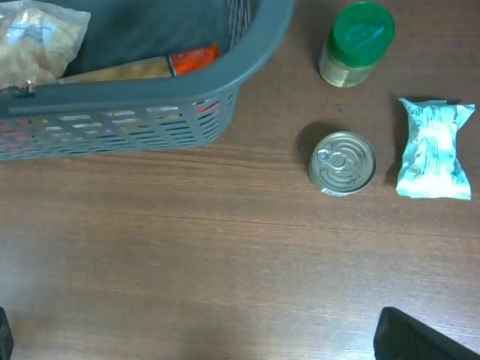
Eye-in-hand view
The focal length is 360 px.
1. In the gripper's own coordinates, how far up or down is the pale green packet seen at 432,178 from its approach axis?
down 8.3 cm
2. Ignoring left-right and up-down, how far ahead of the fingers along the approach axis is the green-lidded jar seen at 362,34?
about 35.8 cm
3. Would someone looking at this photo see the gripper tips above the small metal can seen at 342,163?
no
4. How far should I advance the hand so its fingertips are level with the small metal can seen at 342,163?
about 33.6 cm
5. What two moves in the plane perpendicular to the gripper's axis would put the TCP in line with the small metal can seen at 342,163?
right 17.7 cm, down 7.1 cm
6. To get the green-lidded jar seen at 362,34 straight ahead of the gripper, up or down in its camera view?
up
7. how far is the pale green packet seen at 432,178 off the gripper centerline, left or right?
right 27.8 cm
